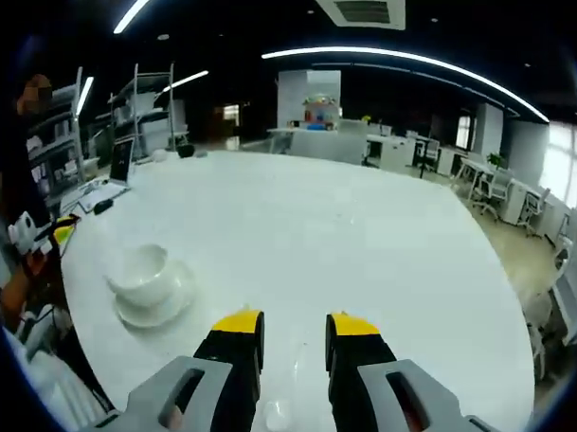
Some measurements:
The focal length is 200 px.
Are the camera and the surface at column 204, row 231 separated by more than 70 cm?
No.

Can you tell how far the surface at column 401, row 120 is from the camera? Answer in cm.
~420.2 cm.

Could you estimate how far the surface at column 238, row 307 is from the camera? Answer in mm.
~255 mm.

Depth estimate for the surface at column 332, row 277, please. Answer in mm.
~310 mm.

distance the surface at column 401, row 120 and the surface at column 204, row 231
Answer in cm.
~551.4 cm.

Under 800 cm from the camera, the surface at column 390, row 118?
Yes.

